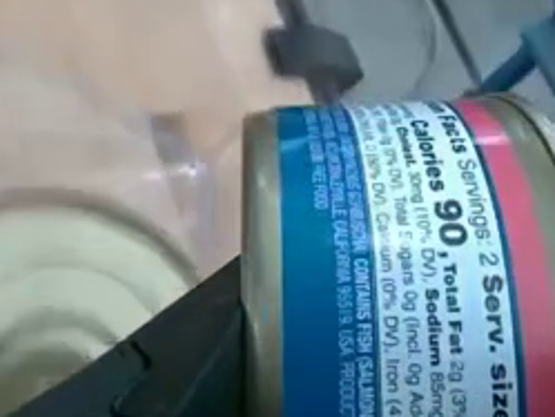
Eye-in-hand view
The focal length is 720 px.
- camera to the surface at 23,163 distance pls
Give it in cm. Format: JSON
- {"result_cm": 23.2}
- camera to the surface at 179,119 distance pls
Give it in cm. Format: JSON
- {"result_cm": 27.7}
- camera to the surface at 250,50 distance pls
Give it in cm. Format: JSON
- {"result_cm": 32.0}
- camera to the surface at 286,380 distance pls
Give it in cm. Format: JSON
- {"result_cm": 8.1}
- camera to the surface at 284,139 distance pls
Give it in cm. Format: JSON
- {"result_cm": 9.5}
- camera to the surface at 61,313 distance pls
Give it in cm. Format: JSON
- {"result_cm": 21.4}
